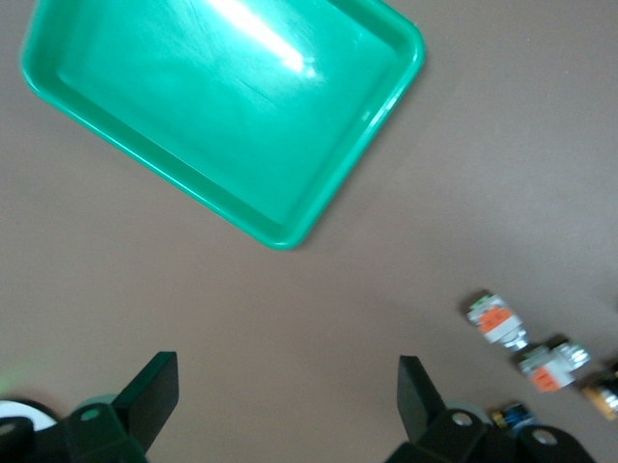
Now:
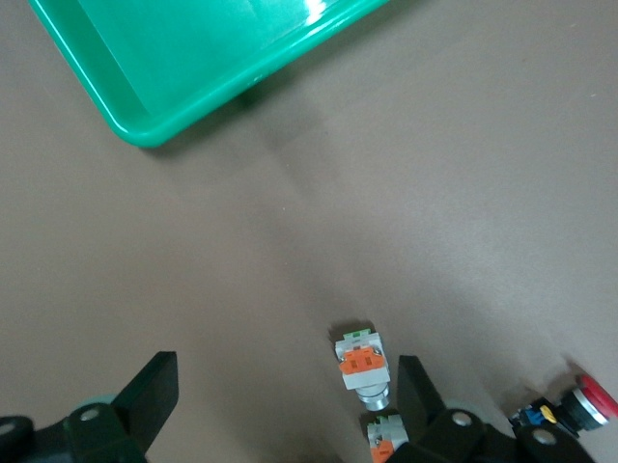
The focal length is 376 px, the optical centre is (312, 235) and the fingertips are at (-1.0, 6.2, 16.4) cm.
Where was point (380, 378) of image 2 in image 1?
[512, 325]
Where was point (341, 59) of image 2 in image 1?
[386, 133]
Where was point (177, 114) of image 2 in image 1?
[304, 219]
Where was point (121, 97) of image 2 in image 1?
[262, 224]
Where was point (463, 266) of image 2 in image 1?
[533, 221]
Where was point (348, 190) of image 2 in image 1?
[428, 211]
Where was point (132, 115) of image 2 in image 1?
[275, 231]
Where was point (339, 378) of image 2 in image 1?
[482, 338]
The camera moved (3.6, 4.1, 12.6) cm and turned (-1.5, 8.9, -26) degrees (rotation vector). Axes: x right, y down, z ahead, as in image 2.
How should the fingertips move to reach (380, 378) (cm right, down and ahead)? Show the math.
Match in image 1: (512, 325)
Lens distortion: small, but the parallax is too slight for a reliable depth
Depth ≈ 29.7 cm
Right of the camera = (x - centre x) · depth / focal length = (380 - 312) · 29.7 / 376 = 5.4 cm
Down from the camera = (y - centre y) · depth / focal length = (378 - 235) · 29.7 / 376 = 11.3 cm
From the fingertips = (right, down, depth) - fingertips = (5.4, 11.3, 29.7) - (-1.0, 6.2, 16.4) = (6.4, 5.1, 13.3) cm
Between the fingers? no
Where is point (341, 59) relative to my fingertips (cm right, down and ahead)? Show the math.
Match in image 1: (386, 133)
Lens distortion: small
With the camera's turn undone = (386, 133) rotated by (1.5, -8.9, 26) degrees = (367, 155)
Disparity in y = 155 - 59 = 96 px
Pixels from centre = 155 - 235 = -80 px
Depth = (focal length · move down - pixels from centre · move ahead) / disparity = (376 · 4.1 - (-80) · 12.6) / 96 = (1541.6 - (-1008)) / 96 = 2549.6 / 96 = 26.6 cm
Right of the camera ≈ 2.1 cm
Down from the camera ≈ -12.6 cm
From the fingertips = (right, down, depth) - fingertips = (2.1, -12.6, 26.6) - (-1.0, 6.2, 16.4) = (3.1, -18.8, 10.2) cm
Between the fingers? no
